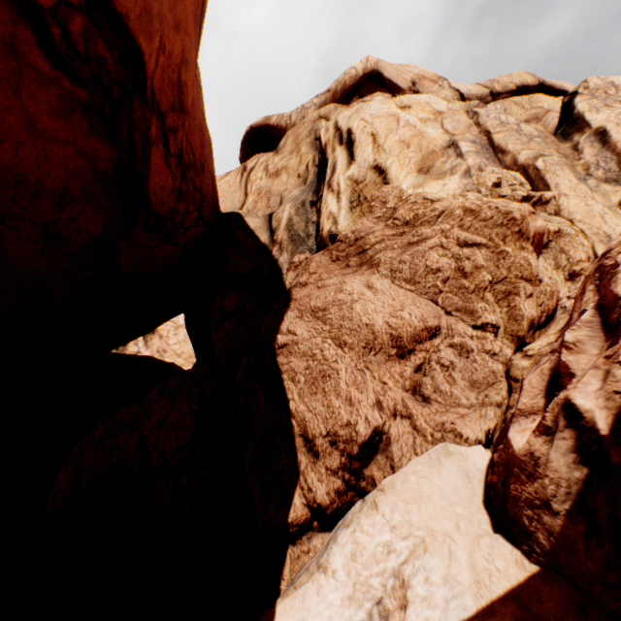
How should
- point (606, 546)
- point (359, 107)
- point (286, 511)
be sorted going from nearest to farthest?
point (606, 546), point (286, 511), point (359, 107)

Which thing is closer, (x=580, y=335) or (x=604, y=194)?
(x=580, y=335)

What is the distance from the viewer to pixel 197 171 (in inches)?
256

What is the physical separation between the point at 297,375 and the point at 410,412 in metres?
1.44

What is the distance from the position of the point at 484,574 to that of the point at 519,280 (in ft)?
10.0

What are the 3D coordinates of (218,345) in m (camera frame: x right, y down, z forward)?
(-1.69, 0.65, 5.73)

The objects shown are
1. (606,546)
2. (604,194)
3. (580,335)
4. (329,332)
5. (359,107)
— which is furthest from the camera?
(359,107)

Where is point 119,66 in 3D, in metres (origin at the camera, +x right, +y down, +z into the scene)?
(-2.66, -3.41, 4.34)

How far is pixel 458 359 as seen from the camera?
12.7ft

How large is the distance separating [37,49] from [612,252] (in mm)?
6164

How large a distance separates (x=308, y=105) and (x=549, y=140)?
914cm

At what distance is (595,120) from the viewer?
7.16m

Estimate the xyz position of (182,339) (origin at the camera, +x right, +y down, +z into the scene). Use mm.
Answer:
(-13368, 2999, 32531)

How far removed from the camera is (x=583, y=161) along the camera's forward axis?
6.55 m

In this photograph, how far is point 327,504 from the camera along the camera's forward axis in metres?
3.45

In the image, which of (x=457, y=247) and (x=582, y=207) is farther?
(x=582, y=207)

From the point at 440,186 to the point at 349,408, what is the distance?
4.27 metres

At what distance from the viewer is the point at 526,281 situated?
379 cm

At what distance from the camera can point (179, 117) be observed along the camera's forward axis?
5.72 meters

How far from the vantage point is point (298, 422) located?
12.3 feet

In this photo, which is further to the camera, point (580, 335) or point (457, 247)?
point (457, 247)

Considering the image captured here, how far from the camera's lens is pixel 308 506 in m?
3.49

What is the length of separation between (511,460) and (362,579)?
5.39 ft
